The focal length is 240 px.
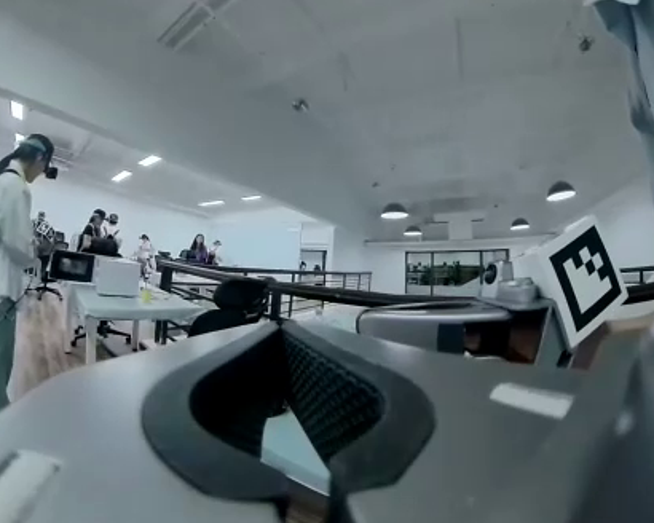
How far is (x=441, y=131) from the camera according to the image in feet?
12.511

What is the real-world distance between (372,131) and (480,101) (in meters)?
1.869

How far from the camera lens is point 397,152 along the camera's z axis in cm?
453.3

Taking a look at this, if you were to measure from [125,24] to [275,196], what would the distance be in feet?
9.940

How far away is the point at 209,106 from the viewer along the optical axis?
7.441ft

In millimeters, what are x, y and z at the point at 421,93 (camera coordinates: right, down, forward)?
(1515, -2376, 2962)

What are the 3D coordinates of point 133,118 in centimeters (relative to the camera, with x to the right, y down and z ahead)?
(-184.7, -131.7, 156.4)

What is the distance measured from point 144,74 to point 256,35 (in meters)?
1.333

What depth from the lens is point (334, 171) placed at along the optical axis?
16.300ft

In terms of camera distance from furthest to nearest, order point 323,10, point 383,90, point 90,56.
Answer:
point 383,90 → point 323,10 → point 90,56

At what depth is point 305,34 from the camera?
1939 mm

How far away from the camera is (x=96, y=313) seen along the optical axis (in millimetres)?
996

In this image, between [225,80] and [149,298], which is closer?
[149,298]

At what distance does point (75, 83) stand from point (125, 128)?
642 millimetres

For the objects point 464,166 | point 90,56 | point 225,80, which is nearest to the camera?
point 90,56

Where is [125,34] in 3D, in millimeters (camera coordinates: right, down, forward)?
(-1918, -2163, 1141)

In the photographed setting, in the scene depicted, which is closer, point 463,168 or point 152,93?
point 152,93

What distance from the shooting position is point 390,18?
178.3 centimetres

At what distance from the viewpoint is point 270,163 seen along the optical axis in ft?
11.083

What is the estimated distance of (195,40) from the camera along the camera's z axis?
5.609 ft

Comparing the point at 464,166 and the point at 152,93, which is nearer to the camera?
the point at 152,93

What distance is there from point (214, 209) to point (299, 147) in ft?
9.284

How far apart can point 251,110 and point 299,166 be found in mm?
1348
